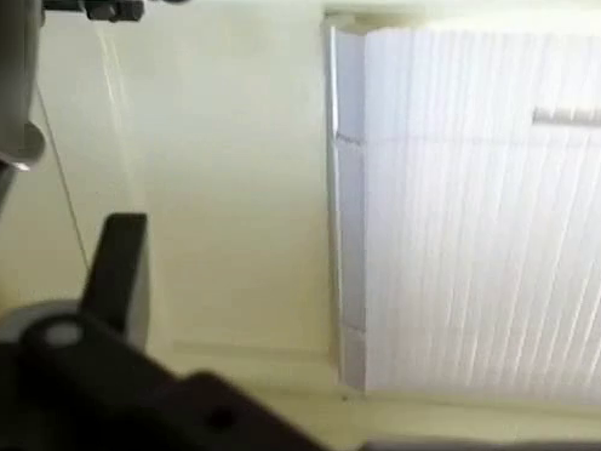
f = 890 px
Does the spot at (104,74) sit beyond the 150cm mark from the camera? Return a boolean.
false
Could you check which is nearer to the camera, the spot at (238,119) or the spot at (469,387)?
the spot at (238,119)
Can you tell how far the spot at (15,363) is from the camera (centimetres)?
11.2cm
